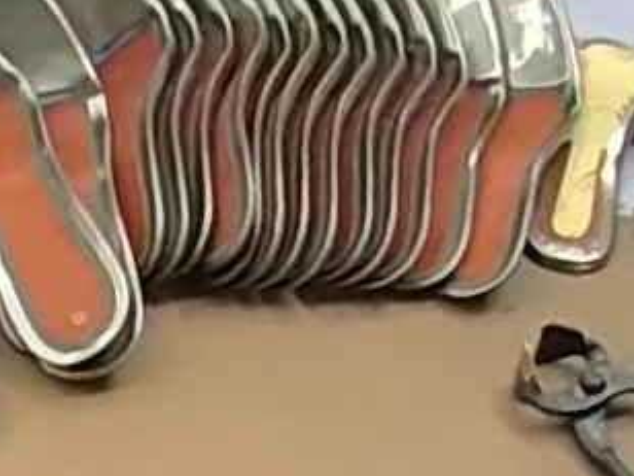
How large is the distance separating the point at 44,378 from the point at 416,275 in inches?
6.93

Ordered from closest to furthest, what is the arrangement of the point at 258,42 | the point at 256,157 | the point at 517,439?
the point at 517,439 < the point at 256,157 < the point at 258,42

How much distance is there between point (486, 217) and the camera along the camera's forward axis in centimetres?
60.2

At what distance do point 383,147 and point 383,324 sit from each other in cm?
9.0

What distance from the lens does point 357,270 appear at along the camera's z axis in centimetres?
56.2

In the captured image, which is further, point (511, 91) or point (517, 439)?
point (511, 91)

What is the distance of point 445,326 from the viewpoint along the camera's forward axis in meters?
0.577

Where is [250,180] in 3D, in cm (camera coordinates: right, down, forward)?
(-3.0, -2.6, 56.8)

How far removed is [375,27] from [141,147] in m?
0.161

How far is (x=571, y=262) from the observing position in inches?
24.74

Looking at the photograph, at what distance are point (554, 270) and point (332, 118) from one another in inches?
5.32

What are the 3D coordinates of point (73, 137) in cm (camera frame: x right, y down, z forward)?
(-11.4, -4.7, 58.7)

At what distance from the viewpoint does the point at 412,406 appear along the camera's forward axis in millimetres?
524

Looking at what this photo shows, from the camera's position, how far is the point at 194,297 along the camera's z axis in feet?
1.891

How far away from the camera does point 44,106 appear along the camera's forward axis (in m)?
0.601

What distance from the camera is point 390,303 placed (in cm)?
58.2

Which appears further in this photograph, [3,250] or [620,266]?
[620,266]

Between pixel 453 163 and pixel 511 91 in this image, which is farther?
pixel 511 91

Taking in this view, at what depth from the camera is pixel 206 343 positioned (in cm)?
54.2

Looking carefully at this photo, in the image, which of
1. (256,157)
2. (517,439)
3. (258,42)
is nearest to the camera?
(517,439)

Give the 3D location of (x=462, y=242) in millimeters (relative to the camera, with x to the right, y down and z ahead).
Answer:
(68, 2, 589)

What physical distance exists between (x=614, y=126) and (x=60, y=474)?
1.193ft

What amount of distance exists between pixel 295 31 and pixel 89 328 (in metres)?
0.222
